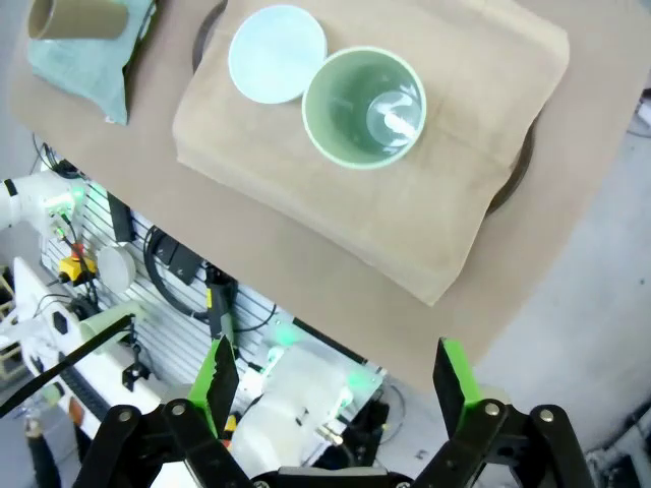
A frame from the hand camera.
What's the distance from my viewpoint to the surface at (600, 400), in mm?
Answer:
1239
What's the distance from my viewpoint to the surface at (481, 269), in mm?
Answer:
409
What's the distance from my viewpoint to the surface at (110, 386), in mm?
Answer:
874
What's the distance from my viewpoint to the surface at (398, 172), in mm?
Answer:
396
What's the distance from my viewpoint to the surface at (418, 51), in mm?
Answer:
348
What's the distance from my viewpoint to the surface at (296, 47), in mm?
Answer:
348
